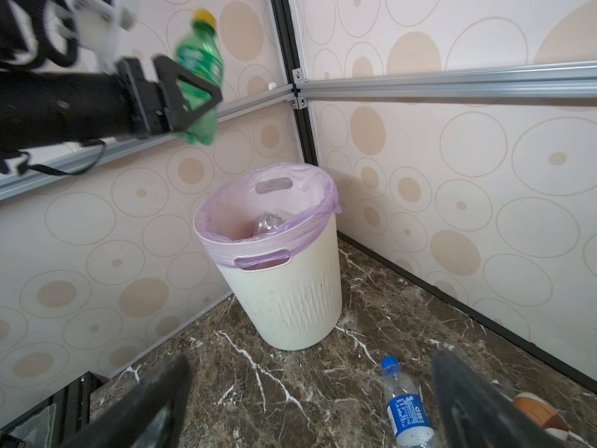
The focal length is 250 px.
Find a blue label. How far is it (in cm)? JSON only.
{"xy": [405, 409], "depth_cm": 37.3}
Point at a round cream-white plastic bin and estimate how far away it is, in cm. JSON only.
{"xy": [290, 294], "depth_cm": 43.5}
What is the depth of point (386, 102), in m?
0.50
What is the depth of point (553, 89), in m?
0.29
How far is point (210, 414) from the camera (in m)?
0.47
